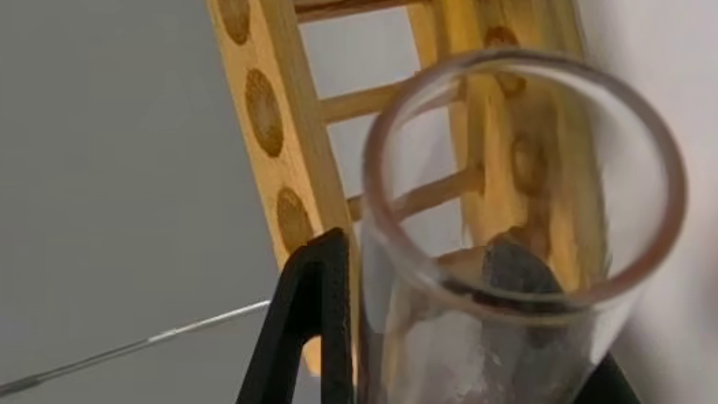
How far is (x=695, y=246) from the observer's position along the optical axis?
22.3cm

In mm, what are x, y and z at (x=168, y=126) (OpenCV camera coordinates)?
(-91, -35, 423)

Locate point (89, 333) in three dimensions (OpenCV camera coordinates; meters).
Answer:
(-0.125, 0.061, 0.402)

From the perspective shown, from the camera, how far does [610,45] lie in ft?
0.769

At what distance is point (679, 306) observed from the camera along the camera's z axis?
0.764 feet

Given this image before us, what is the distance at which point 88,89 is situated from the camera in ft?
1.339

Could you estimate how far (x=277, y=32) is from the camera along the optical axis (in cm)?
20.8

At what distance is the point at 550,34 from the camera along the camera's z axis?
239 mm

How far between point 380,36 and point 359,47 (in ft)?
0.068

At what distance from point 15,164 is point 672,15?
29.1 centimetres

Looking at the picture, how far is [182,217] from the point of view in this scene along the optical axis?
42.3 centimetres

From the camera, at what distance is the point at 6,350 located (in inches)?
15.24

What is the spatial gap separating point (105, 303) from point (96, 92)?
0.098m

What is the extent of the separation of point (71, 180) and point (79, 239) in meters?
0.027

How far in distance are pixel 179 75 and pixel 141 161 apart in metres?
0.045

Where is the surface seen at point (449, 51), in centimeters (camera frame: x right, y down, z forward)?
(2.8, -4.5, 27.7)

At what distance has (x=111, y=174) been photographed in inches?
16.16
